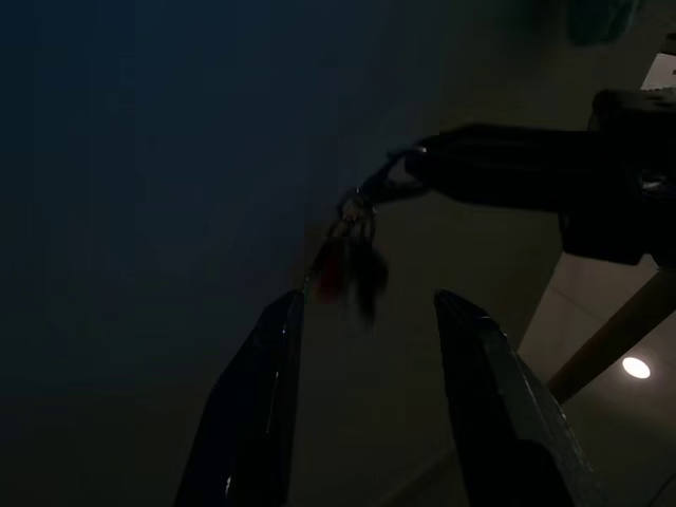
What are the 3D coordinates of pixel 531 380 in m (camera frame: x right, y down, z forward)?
(0.035, 0.022, 0.074)

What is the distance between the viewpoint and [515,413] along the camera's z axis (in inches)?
2.67

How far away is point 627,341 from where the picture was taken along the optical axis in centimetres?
60.8

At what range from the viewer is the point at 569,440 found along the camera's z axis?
0.064 meters

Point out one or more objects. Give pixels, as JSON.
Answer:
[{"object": "keys", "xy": [353, 263]}]

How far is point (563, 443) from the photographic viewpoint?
6.4cm

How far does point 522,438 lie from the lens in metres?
0.064

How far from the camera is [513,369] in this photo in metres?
0.076

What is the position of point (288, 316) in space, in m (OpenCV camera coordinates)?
(-0.011, 0.014, 0.094)

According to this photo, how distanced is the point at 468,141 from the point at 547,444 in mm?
123

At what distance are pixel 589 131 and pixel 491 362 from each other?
4.54 inches

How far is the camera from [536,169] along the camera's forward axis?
0.151m

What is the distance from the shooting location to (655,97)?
0.150 metres
